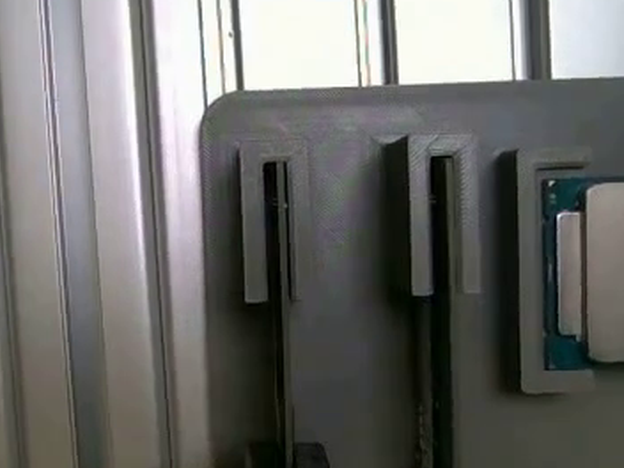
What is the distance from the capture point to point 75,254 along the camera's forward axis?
0.580ft

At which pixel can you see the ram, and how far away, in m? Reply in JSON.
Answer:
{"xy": [280, 311], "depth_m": 0.156}

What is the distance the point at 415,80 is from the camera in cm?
18.4

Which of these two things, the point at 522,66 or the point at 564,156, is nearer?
the point at 564,156

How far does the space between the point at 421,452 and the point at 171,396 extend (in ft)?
0.212

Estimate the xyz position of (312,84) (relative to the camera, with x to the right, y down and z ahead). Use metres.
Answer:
(0.000, -0.038, 0.181)

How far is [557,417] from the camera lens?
0.181 meters

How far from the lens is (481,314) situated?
179mm

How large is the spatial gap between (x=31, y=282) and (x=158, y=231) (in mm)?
36

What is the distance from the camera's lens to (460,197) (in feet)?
0.504

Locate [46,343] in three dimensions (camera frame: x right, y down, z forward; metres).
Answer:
(-0.069, 0.028, 0.175)

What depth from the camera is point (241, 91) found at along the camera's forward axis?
17.3cm

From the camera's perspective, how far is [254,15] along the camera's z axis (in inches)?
7.09

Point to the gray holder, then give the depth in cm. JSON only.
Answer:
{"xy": [353, 366], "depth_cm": 17.5}

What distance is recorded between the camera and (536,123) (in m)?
0.181

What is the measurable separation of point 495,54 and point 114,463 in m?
0.145
